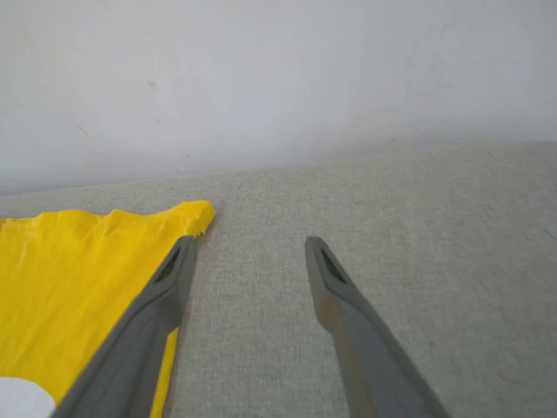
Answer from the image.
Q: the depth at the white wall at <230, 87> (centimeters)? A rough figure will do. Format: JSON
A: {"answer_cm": 30}
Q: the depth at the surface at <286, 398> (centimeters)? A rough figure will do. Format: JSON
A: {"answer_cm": 16}
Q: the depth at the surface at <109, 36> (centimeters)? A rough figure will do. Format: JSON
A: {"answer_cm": 25}
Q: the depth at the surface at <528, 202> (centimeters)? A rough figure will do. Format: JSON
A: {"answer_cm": 25}
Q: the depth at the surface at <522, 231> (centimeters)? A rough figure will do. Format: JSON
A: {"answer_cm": 23}
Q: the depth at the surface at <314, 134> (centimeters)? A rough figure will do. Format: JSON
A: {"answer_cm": 36}
